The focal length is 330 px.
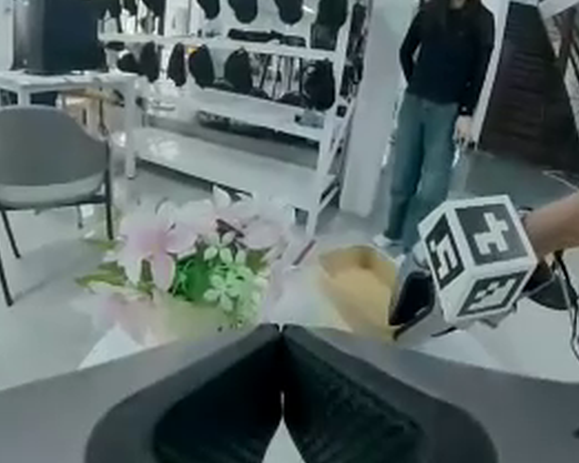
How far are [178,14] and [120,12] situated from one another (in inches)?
18.91

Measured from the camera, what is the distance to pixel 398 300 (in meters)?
0.402

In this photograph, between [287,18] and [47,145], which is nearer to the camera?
[47,145]

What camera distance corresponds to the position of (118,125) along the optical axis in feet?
9.588

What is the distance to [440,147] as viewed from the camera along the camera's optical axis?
5.470 ft

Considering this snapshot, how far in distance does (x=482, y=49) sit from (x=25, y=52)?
254.4cm

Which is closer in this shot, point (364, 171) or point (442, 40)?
point (442, 40)

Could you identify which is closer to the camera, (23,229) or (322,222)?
(23,229)

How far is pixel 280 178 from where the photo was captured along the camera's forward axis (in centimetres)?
229.6

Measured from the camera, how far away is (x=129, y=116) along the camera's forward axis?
2.071 metres

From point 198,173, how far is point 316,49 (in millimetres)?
1122

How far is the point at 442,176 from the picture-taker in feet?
5.666

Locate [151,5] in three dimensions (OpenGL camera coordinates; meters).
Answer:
(-0.861, 1.369, -1.656)

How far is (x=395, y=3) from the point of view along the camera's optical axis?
1673 mm

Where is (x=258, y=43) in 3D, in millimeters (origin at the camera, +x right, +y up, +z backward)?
(-167, 1019, -1616)

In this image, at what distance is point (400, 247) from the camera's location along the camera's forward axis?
2120 millimetres

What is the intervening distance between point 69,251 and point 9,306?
42.4 centimetres

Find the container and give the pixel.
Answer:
(358,284)
